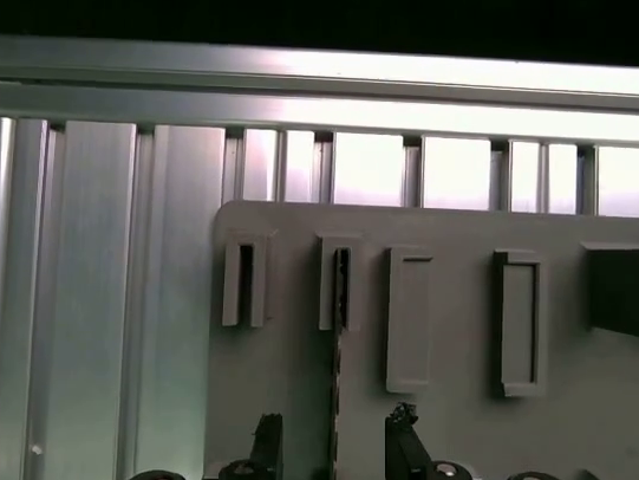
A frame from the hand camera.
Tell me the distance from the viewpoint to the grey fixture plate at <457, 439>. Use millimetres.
Around 201 mm.
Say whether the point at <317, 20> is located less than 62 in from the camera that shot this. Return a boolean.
True
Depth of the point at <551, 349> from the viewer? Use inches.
Around 8.0 in.
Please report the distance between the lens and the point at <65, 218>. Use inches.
Around 7.8 in.
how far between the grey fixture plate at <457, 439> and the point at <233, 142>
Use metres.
Around 0.160 m.
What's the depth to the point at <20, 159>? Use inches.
Around 7.8 in.
